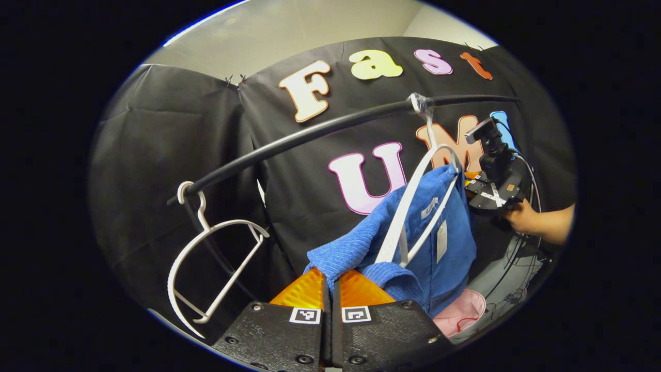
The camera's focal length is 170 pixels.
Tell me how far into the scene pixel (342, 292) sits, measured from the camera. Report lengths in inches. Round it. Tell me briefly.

Roughly 3 inches from the viewpoint.

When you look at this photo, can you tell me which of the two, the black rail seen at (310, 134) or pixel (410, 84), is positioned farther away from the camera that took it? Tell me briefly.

Pixel (410, 84), by depth.

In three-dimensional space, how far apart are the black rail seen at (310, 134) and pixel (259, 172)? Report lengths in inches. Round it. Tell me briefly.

I get 25 inches.

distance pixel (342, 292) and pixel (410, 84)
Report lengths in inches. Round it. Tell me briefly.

Approximately 32 inches.

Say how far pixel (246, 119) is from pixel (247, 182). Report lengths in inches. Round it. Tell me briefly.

Looks like 15 inches.

